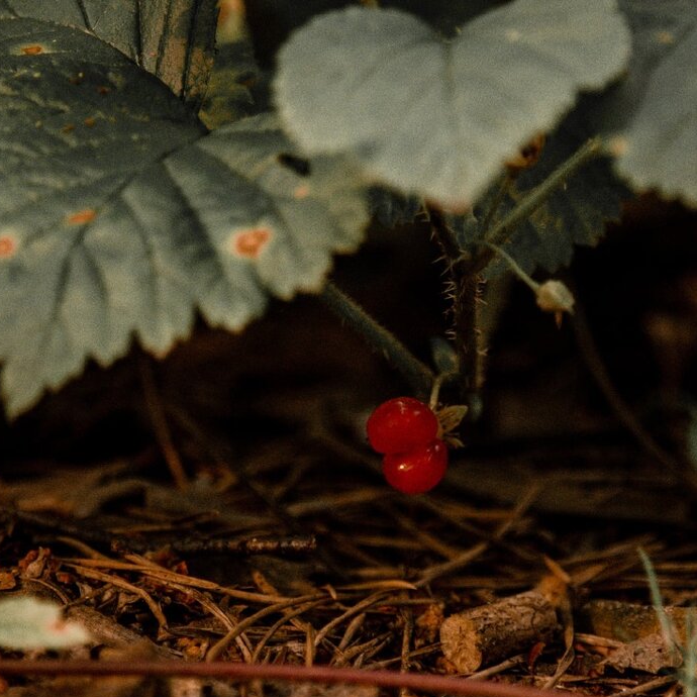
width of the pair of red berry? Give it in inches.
0.4 inches
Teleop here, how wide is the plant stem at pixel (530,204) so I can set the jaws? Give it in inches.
0.1 inches
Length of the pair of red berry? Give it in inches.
0.6 inches
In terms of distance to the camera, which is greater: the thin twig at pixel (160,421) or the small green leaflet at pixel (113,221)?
the thin twig
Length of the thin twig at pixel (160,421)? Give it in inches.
1.1 inches
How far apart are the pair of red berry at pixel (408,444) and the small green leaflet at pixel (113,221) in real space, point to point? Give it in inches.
2.2 inches
